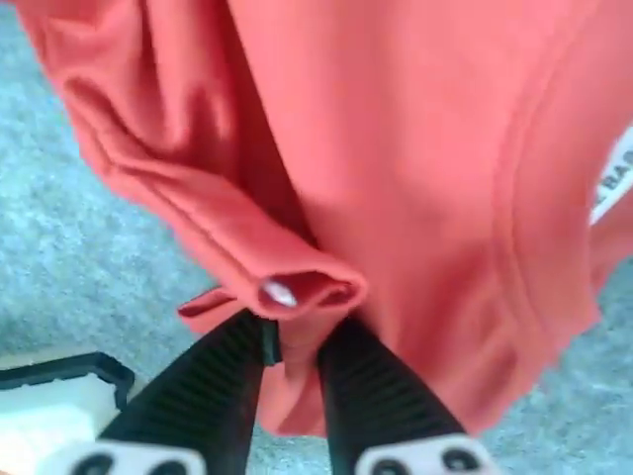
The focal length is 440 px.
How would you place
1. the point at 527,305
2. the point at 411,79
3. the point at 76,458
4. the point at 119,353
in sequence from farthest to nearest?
the point at 119,353, the point at 527,305, the point at 411,79, the point at 76,458

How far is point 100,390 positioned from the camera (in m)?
0.158

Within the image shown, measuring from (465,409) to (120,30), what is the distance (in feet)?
0.428

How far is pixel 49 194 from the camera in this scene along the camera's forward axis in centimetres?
12.4

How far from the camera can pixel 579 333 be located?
0.118 m

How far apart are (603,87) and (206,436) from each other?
0.102 meters

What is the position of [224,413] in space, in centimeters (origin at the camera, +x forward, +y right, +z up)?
(9.0, -2.0, -3.5)

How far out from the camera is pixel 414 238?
108 millimetres

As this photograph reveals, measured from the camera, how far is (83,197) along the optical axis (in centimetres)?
12.4

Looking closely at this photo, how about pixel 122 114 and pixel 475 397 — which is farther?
pixel 475 397

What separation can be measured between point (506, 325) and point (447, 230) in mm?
32

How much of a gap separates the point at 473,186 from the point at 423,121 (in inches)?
0.74

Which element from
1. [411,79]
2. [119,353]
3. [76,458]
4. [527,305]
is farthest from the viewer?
[119,353]

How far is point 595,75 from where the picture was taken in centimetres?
8.7

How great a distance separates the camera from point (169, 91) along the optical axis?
0.095m

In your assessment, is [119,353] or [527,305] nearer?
[527,305]

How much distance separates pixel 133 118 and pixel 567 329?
117 mm

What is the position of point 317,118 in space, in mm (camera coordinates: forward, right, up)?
(93, -2, 25)

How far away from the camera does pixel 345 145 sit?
0.096m

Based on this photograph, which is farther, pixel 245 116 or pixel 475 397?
pixel 475 397

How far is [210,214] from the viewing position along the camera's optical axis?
101mm

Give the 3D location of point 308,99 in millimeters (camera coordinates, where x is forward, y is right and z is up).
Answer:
(92, -4, 28)

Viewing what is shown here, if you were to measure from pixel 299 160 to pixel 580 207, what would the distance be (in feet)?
0.206
